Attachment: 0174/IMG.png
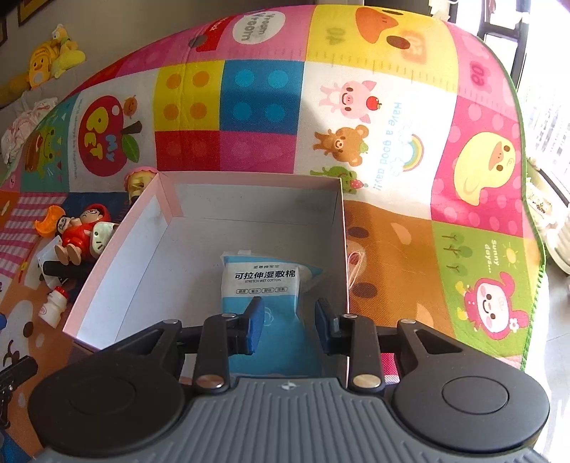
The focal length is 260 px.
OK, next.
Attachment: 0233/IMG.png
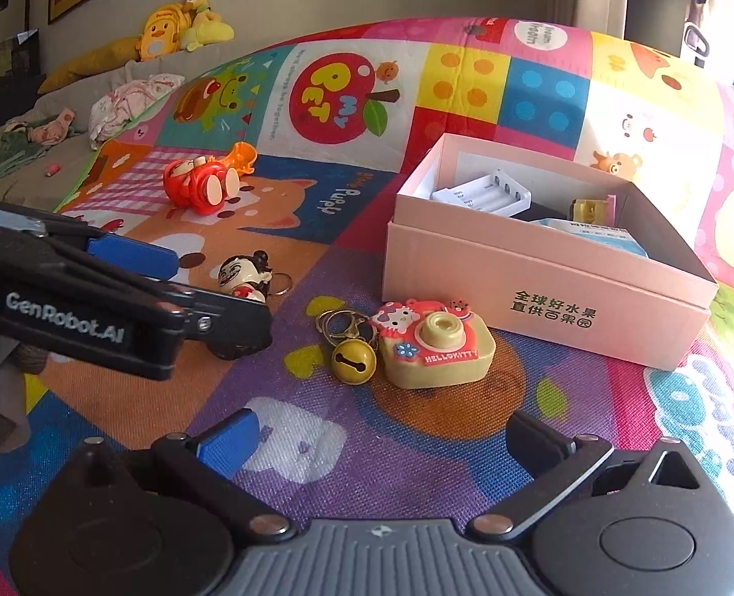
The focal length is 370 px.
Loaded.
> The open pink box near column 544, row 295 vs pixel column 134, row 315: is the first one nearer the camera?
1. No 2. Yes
1.
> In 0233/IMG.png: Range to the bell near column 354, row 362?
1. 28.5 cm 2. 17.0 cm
2.
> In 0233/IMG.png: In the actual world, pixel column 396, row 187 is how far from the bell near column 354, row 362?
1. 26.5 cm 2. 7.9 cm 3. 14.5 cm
1.
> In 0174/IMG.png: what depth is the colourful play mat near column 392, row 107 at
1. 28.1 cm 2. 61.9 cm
1.
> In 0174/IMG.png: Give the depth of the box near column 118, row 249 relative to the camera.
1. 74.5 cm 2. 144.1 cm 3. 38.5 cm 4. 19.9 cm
4.
